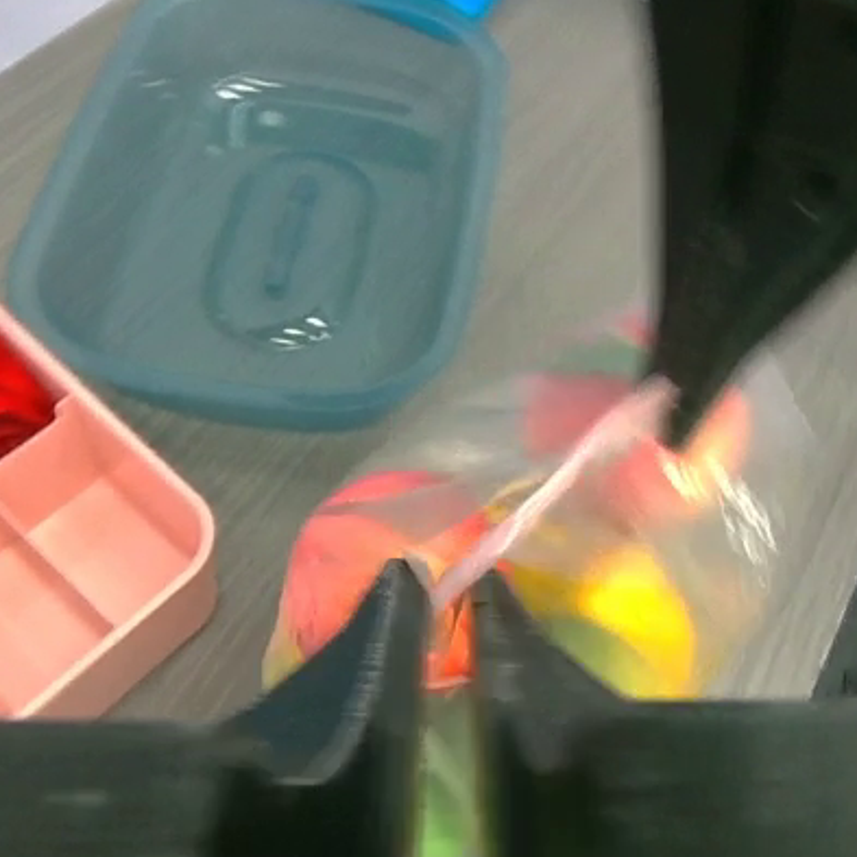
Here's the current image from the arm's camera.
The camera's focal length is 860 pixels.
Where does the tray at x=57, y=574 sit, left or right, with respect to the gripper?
It's left for the tray at x=57, y=574.
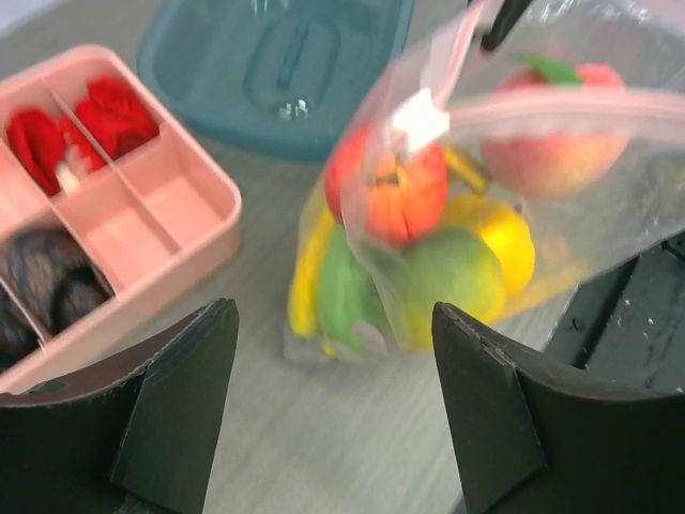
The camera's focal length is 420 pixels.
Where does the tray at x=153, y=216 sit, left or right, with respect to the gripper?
It's left for the tray at x=153, y=216.
